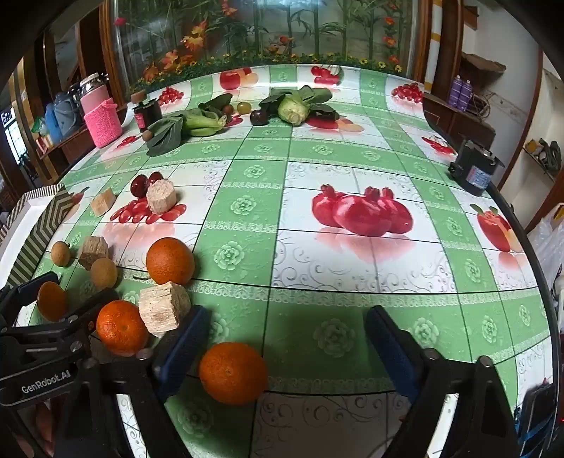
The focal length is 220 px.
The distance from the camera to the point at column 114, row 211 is 17.7cm.
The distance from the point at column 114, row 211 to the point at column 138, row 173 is 7.1cm.
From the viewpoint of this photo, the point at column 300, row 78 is 35.5cm away.
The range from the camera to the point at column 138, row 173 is 21.9cm.
